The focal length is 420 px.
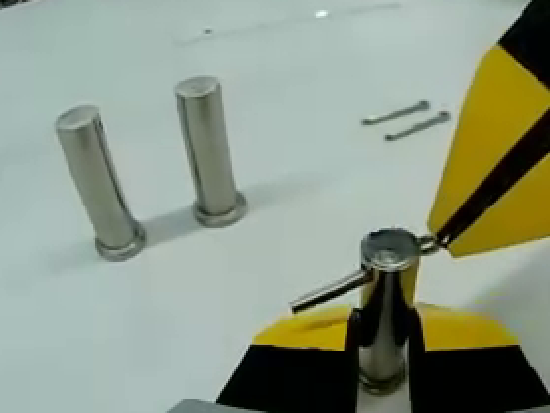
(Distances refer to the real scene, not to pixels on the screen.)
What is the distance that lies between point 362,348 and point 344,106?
193 mm

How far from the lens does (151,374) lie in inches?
5.43

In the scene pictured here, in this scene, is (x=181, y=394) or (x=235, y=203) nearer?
(x=181, y=394)

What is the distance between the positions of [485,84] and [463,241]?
3.7 centimetres

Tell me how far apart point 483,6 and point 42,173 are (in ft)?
1.821

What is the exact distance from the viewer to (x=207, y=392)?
5.20 inches

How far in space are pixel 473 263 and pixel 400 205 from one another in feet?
0.154

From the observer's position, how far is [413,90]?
0.286m

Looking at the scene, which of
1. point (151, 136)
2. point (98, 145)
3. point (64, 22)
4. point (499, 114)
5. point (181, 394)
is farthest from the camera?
point (64, 22)

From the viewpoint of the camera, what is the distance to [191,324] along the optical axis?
0.154 meters

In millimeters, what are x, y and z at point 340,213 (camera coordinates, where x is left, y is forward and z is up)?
(-30, 193, -3)

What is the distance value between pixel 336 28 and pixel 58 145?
299mm

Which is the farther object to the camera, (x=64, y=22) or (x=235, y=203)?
(x=64, y=22)

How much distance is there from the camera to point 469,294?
5.84 inches

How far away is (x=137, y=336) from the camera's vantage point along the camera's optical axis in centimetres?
15.0

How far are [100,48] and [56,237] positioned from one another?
0.298 m

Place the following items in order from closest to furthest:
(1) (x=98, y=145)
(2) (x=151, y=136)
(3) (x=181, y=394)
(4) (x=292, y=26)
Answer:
(3) (x=181, y=394), (1) (x=98, y=145), (2) (x=151, y=136), (4) (x=292, y=26)

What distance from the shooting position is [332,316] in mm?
102

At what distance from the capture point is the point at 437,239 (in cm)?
10.0

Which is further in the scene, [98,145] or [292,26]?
[292,26]

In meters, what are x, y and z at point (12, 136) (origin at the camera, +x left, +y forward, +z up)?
(0.206, 0.278, 0.040)

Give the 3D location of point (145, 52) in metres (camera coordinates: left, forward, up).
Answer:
(0.135, 0.390, 0.145)

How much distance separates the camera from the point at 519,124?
0.079m
